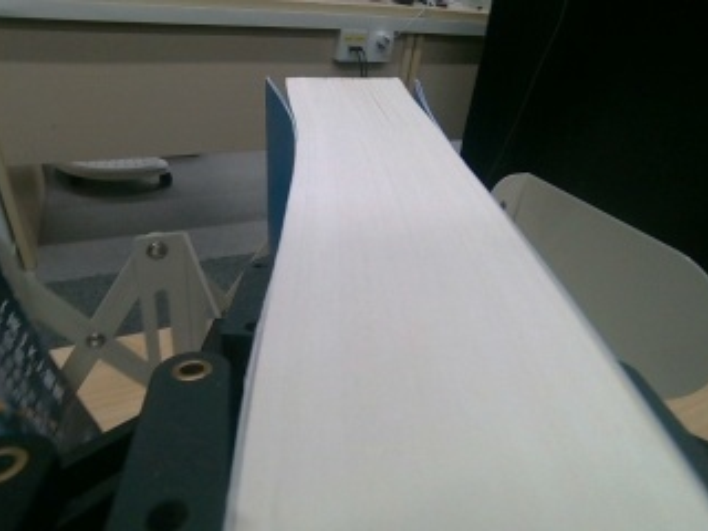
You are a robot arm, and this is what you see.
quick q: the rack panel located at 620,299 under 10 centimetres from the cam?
no
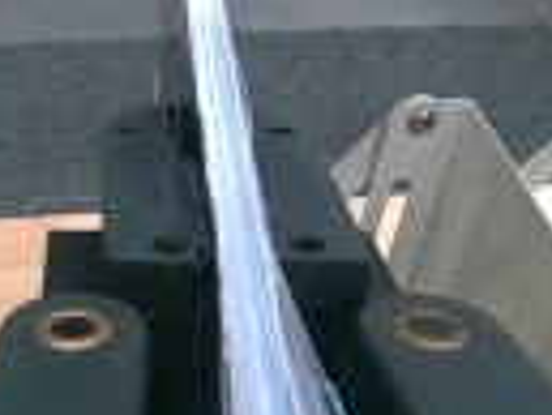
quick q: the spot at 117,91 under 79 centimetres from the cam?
no
